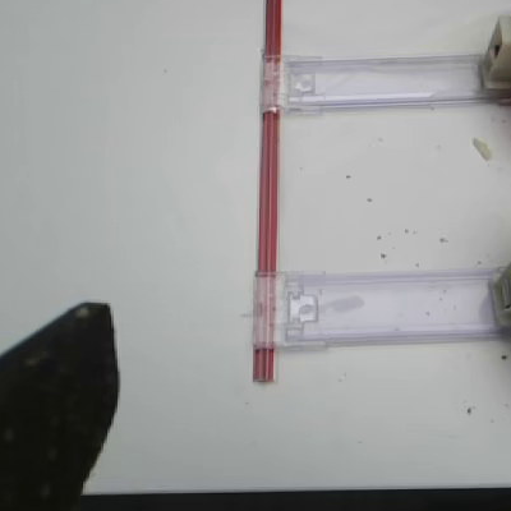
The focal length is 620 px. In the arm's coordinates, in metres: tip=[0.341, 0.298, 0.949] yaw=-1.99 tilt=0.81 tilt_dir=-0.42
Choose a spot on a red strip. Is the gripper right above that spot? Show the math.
Red strip: at (267, 216)
Where the gripper would land: (327, 432)
Offset right in the picture ~ -0.033 m
Offset up in the picture ~ 0.111 m
Picture right, in the arm's axes = (cos(yaw), sin(yaw)) = (cos(-1.99), sin(-1.99)) = (-0.407, -0.913)
Picture up, in the arm's axes = (-sin(yaw), cos(yaw)) = (0.913, -0.407)
Move = offset right * picture right + offset up * picture up = -0.033 * (-0.407, -0.913) + 0.111 * (0.913, -0.407) = (0.115, -0.015) m
Target = tip + move = (0.341, 0.298) + (0.115, -0.015) = (0.456, 0.283) m
Distance to move = sqrt(0.115**2 + (-0.015)**2) = 0.116 m
Lined up (within 0.02 m)? 0.116 >= 0.02, so no
